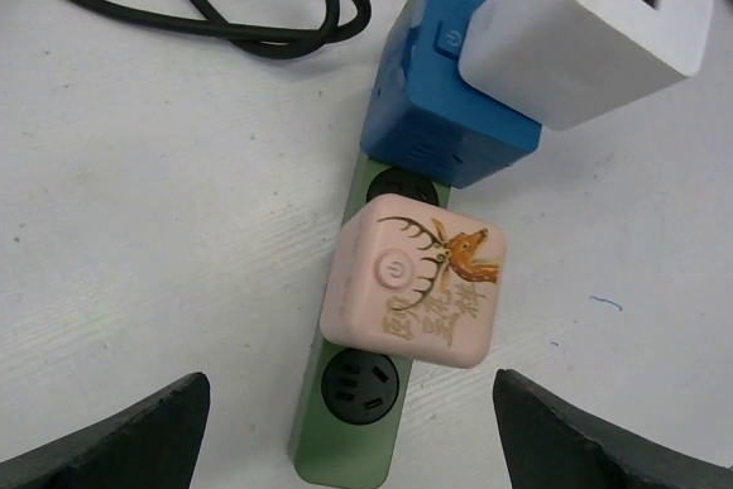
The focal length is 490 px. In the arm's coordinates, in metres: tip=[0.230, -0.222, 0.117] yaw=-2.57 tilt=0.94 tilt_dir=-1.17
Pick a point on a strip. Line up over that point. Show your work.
Strip: at (346, 452)
Going straight down, the gripper lands at: (319, 364)
Error right in the image ≈ 0.014 m
Error up in the image ≈ -0.042 m
Image right, in the arm's axes = (cos(yaw), sin(yaw)) = (cos(-2.57), sin(-2.57)) = (-0.841, -0.541)
Image up, in the arm's axes = (-sin(yaw), cos(yaw)) = (0.541, -0.841)
Move = error right × image right + error up × image up = 0.014 × (-0.841, -0.541) + (-0.042) × (0.541, -0.841) = (-0.034, 0.028) m
Goal = tip + move = (0.230, -0.222) + (-0.034, 0.028) = (0.196, -0.194) m
Distance to move = √((-0.034)² + 0.028²) = 0.044 m
Lined up already (within 0.02 m)? 0.044 ≥ 0.02, so no
